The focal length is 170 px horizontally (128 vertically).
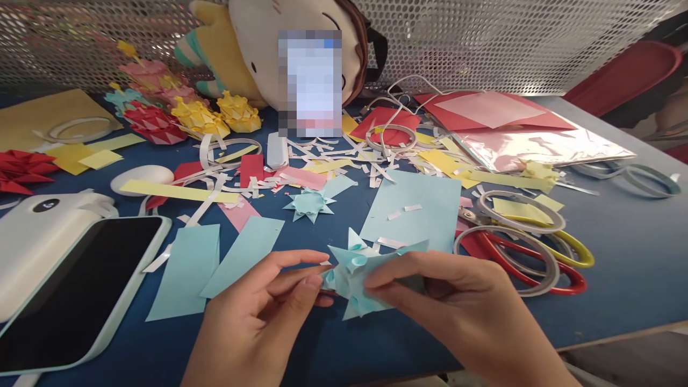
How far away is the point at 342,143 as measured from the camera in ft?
0.993

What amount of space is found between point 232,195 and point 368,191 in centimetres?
18.6

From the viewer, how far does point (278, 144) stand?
26.6cm

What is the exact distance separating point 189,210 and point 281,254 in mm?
167

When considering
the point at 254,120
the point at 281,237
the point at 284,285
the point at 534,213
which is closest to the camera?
the point at 284,285

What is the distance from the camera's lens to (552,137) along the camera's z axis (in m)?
0.319

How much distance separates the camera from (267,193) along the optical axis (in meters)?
0.233

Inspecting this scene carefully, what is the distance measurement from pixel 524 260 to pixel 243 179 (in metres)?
0.375

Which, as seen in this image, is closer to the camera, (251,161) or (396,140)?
(251,161)

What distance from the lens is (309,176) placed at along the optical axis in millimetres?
247

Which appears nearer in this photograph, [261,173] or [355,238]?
[355,238]

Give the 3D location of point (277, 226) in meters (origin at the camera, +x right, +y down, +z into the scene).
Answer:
(-0.079, 0.051, 0.204)

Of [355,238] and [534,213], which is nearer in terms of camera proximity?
[355,238]

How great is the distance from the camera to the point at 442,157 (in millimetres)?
289

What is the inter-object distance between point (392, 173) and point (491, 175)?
0.513 feet

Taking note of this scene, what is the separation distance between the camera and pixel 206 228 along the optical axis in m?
0.196

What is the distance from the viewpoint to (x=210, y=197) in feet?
0.709

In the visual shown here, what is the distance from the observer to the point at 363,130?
1.084ft

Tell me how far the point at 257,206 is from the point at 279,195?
0.107ft

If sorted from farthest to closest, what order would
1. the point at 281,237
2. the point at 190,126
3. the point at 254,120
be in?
1. the point at 254,120
2. the point at 190,126
3. the point at 281,237

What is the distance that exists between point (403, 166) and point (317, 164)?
139 mm

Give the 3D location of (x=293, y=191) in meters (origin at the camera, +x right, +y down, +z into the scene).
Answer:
(-0.068, -0.005, 0.235)

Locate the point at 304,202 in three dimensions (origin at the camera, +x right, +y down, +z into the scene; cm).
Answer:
(-4.8, 1.4, 21.5)
